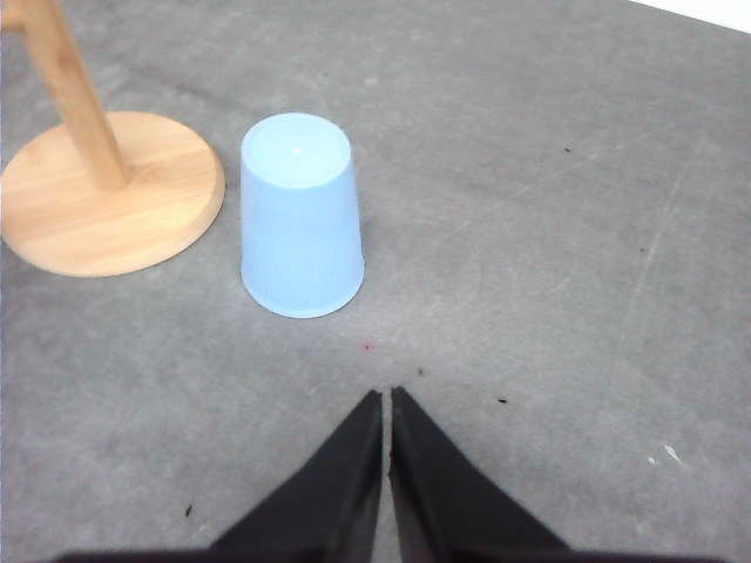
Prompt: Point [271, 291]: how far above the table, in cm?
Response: 1.9 cm

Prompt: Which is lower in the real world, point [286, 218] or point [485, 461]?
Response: point [485, 461]

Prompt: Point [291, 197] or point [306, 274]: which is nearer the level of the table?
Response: point [306, 274]

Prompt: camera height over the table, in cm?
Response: 30.6 cm

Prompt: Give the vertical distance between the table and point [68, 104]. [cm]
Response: 8.8 cm

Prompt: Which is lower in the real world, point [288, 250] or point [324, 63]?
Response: point [324, 63]

